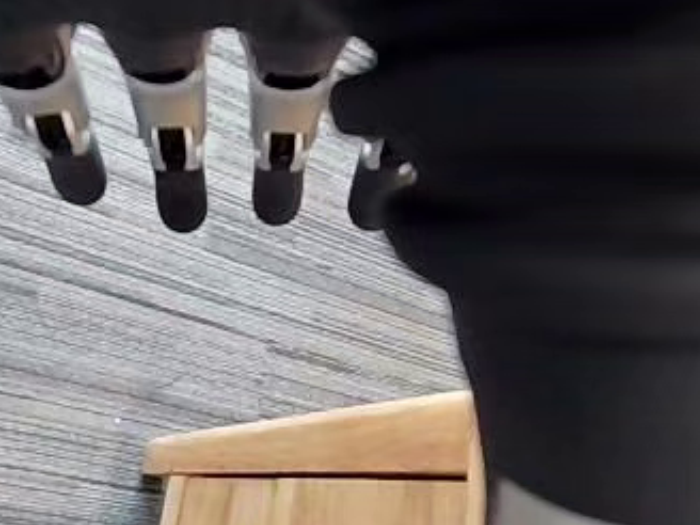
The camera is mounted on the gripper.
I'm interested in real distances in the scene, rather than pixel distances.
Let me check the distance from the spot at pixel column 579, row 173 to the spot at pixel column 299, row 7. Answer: 4.7 centimeters.
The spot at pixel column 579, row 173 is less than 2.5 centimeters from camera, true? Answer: Nope.
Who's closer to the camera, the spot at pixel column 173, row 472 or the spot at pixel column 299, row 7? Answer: The spot at pixel column 299, row 7.
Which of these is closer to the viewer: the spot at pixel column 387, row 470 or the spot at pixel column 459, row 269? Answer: The spot at pixel column 459, row 269.
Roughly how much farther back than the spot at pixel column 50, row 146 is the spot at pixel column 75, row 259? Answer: 45.9 centimeters.
